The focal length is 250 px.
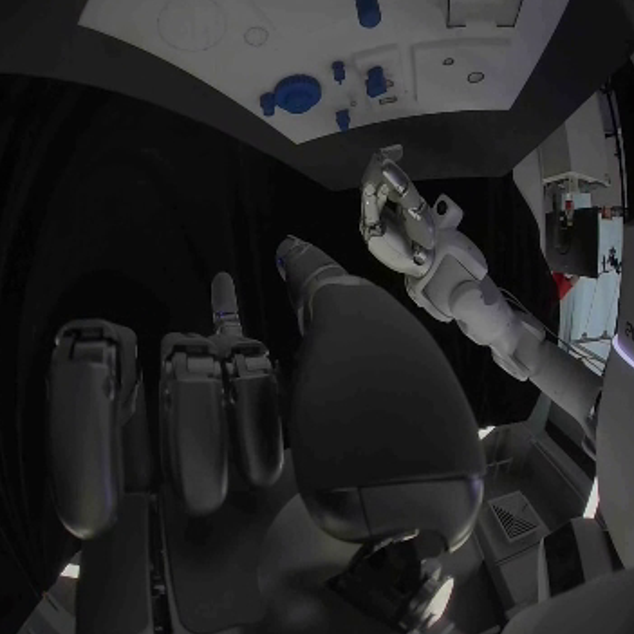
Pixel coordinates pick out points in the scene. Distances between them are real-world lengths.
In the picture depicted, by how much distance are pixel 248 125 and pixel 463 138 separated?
1.364 ft

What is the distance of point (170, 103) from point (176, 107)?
13 mm

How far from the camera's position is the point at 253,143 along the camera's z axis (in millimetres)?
404

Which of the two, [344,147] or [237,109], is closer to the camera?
[237,109]

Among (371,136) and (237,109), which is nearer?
(237,109)

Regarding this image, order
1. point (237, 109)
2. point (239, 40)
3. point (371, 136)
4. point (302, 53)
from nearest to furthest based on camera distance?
1. point (239, 40)
2. point (302, 53)
3. point (237, 109)
4. point (371, 136)

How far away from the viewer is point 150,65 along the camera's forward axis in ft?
0.517

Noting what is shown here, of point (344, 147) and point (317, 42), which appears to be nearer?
point (317, 42)

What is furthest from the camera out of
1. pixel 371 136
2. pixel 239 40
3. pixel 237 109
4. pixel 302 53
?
pixel 371 136

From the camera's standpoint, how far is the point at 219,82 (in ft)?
0.715

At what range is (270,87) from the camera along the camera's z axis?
0.248 meters

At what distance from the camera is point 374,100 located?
0.931ft

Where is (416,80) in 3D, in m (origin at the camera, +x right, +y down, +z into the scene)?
(0.133, -0.233, 0.237)

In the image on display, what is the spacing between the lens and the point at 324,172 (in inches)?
24.60

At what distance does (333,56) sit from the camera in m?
0.209

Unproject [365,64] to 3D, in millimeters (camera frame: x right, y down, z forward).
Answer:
(63, -225, 214)

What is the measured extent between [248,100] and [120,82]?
0.166 m

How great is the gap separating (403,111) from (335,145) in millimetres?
172

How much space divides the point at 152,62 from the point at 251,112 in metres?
0.165

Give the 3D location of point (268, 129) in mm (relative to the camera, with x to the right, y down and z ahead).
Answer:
(-77, -257, 359)

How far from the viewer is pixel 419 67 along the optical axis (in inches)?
8.38

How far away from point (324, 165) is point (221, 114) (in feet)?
1.082

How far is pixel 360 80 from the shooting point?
24.9 cm
